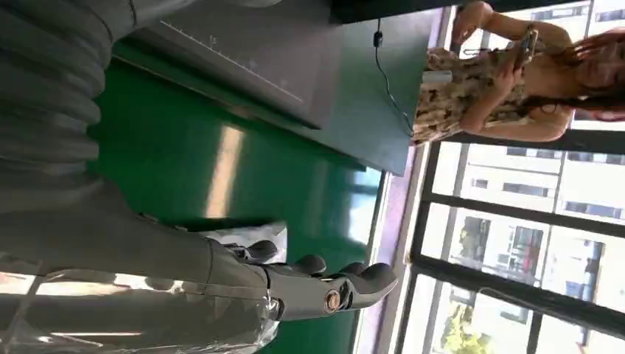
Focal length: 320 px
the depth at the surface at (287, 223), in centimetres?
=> I'd say 57.3 cm.
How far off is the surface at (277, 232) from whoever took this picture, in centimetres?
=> It's 53.2 cm away.
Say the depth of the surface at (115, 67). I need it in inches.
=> That's 12.3 in.
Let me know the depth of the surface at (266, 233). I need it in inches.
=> Estimated at 20.0 in.
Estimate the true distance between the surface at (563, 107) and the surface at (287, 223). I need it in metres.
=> That's roughly 1.092 m.
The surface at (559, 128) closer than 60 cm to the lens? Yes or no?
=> No
